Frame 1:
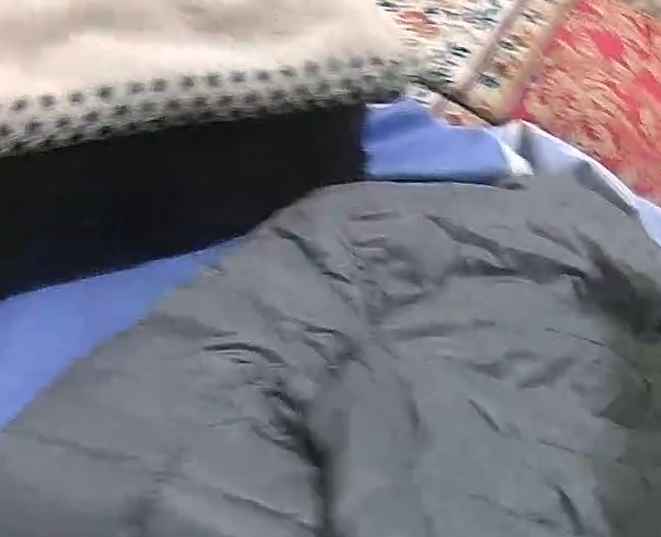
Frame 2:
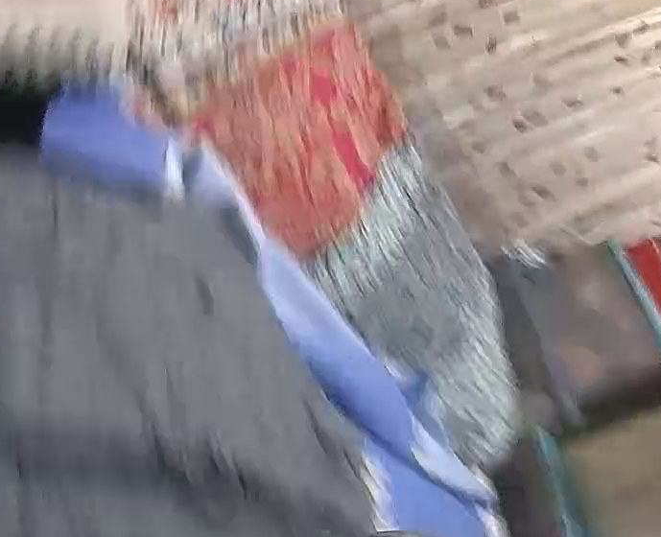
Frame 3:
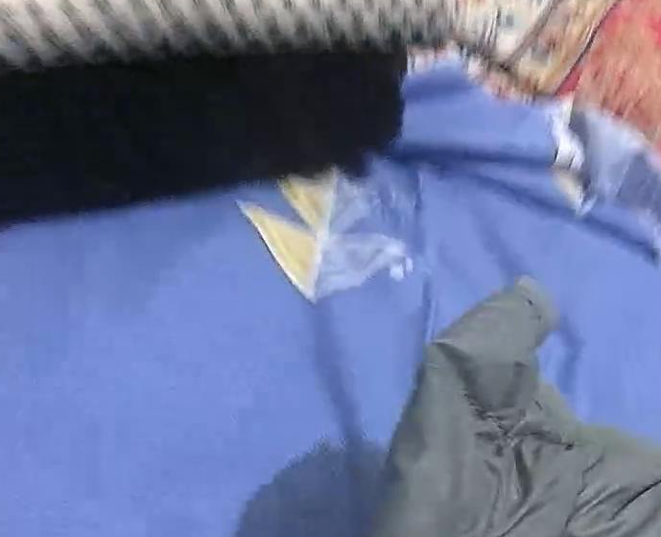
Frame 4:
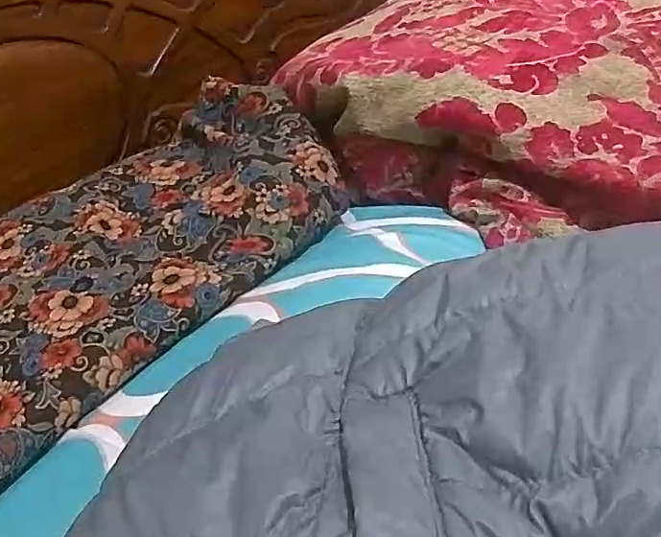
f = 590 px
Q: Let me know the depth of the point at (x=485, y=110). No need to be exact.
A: ~34 centimetres.
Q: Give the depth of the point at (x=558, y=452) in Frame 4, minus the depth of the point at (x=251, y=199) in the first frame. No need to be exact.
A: -26 centimetres.
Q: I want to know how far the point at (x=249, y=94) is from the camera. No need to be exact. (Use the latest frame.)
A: ~43 centimetres.
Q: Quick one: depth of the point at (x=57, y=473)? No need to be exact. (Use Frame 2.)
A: ~24 centimetres.
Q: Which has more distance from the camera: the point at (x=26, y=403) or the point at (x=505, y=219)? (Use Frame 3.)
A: The point at (x=505, y=219).
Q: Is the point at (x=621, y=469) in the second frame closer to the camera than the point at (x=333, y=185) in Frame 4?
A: No.
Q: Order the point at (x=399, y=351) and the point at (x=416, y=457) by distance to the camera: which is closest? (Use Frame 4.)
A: The point at (x=416, y=457).
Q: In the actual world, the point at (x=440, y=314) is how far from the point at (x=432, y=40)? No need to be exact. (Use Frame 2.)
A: ~79 centimetres.
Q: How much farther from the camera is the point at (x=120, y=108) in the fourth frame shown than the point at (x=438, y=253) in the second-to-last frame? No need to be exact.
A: 14 centimetres.
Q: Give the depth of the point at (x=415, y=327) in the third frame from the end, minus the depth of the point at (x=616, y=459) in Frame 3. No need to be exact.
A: 67 centimetres.
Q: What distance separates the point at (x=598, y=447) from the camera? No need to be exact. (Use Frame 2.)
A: ~117 centimetres.
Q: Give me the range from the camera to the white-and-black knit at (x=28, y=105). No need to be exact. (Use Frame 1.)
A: ~27 centimetres.
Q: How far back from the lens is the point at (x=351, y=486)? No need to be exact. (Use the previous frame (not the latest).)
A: ~20 centimetres.
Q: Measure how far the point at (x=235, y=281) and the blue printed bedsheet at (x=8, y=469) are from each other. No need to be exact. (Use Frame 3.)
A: ~14 centimetres.
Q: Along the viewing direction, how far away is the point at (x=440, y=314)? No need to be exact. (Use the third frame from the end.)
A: ~88 centimetres.
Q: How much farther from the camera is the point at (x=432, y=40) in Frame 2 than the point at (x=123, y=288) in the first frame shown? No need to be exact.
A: 102 centimetres.
